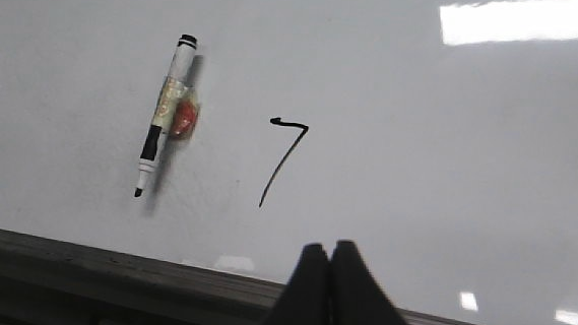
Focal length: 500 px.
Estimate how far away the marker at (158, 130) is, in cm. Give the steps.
True span ≈ 13.5 cm
Edges: (135, 196), (192, 36)
Apparent span = √((192 - 135)² + (196 - 36)²) = 170 px
Depth = focal length · true span / apparent span = 500 · 13.5 / 170 = 39.7 cm
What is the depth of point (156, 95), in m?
0.434
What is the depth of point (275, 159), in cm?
37.2
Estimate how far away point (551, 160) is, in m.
0.301
